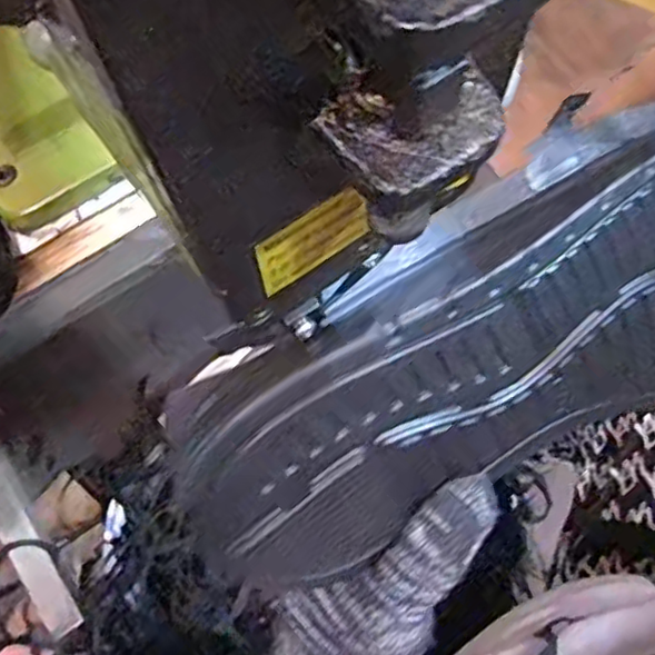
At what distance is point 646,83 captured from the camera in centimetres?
137.8

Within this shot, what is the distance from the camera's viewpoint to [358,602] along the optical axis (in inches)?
10.11

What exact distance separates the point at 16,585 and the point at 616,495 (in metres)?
0.830

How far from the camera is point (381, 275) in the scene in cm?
24.4

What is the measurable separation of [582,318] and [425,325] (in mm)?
69

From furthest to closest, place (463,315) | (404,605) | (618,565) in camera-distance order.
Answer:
(618,565) > (404,605) > (463,315)

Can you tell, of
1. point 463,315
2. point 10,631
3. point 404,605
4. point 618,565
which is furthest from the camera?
point 10,631

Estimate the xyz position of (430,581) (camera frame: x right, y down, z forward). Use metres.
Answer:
(0.036, 0.087, 0.246)

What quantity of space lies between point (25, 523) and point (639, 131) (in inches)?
39.13

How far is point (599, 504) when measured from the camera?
61.4 cm

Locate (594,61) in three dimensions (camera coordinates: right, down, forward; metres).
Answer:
(0.518, -0.515, 1.319)

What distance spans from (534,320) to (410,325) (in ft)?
0.172

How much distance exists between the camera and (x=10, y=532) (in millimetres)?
1014

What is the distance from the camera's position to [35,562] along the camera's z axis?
39.74 inches

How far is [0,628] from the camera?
1.032m

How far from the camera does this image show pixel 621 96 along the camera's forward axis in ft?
4.580

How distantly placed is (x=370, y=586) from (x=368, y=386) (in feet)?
0.257

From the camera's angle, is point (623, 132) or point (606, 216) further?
point (623, 132)

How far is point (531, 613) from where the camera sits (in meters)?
0.475

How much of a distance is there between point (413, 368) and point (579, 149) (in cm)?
10.6

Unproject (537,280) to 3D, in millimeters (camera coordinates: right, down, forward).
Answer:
(71, -16, 236)

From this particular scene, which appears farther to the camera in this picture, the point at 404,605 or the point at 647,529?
the point at 647,529

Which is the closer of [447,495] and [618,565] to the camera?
[447,495]
